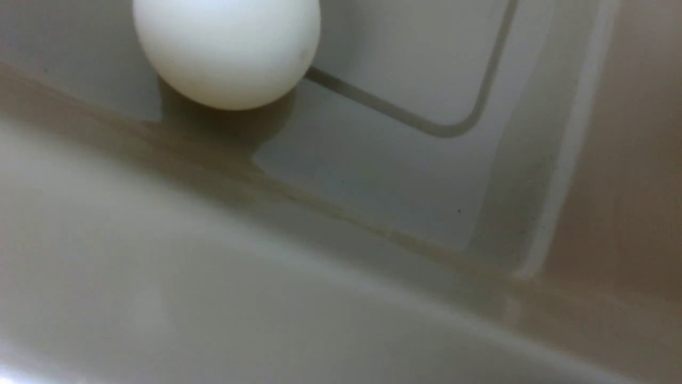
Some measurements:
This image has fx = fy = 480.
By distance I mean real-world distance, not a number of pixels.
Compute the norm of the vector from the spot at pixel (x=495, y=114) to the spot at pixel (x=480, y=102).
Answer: 7 millimetres.
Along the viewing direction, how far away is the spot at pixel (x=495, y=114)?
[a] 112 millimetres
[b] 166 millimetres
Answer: b
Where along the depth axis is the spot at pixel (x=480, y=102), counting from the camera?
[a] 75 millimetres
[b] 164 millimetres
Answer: b
